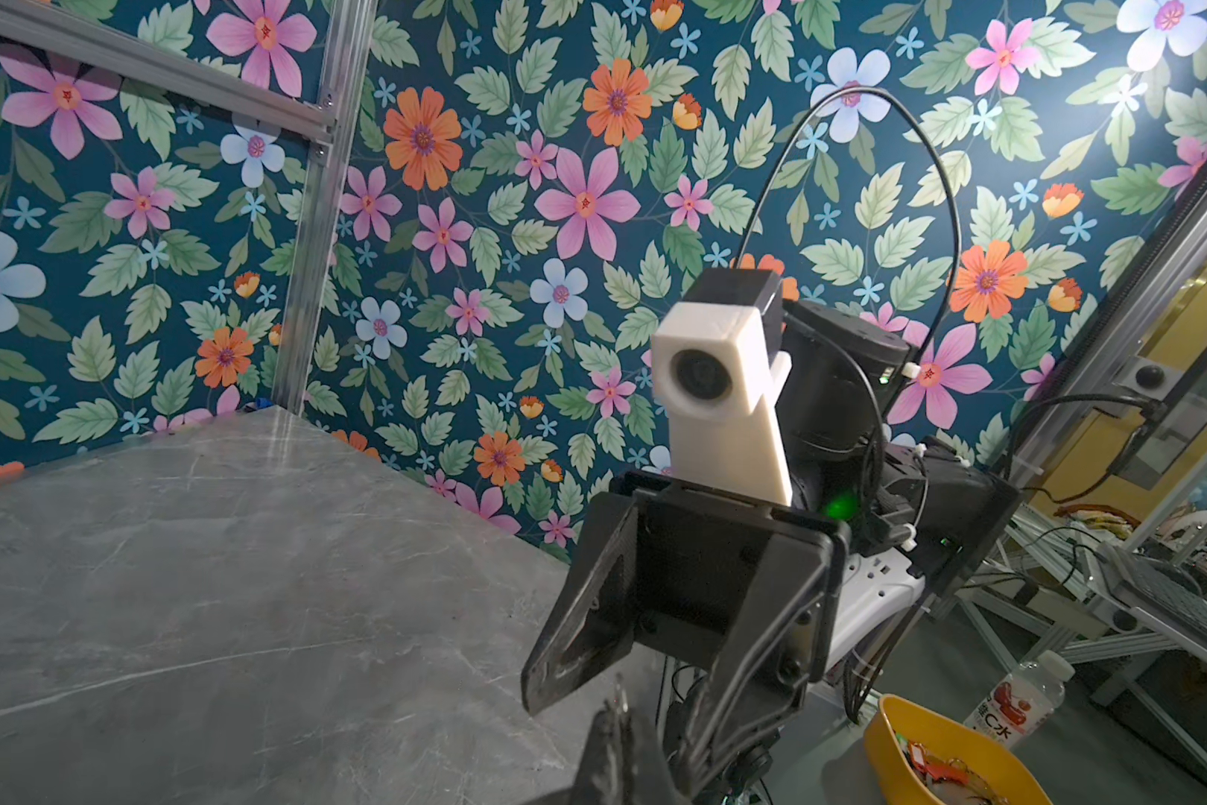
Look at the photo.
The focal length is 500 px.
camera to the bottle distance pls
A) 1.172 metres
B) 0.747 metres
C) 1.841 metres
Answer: B) 0.747 metres
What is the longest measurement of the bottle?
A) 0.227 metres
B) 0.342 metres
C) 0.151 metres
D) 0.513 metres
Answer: C) 0.151 metres
